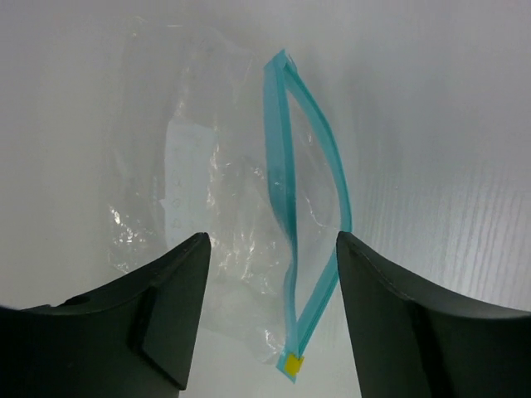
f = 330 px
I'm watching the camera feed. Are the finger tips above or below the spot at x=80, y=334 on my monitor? above
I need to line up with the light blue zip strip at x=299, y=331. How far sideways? 1.9 centimetres to the right
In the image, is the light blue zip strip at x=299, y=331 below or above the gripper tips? below
